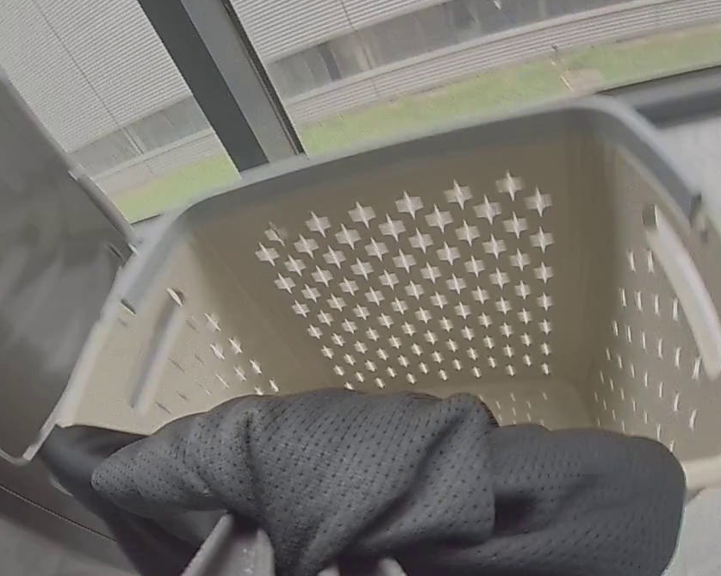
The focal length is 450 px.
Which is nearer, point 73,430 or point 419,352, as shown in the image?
point 73,430

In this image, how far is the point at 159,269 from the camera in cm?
34.6

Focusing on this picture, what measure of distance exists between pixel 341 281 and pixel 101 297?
312 millimetres

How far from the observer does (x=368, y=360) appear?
529 millimetres

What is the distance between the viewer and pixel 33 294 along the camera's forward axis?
40.2 centimetres

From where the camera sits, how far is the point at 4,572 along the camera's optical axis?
535 millimetres

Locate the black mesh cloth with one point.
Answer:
(388,480)

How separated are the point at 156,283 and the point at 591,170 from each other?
13.51 inches

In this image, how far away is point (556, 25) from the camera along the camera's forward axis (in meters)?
0.708

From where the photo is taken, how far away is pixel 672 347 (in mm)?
251

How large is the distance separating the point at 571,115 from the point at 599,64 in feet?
2.132

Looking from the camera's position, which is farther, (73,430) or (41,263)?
(41,263)

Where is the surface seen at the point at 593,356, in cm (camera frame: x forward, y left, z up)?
(42.6, -23.1, -7.0)

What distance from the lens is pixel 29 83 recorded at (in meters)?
0.752

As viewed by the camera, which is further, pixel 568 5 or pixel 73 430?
pixel 568 5

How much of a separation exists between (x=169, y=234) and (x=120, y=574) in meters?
0.502

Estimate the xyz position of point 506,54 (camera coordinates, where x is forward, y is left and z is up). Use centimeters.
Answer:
(75.4, -28.0, 42.1)

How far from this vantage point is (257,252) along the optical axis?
0.404 m
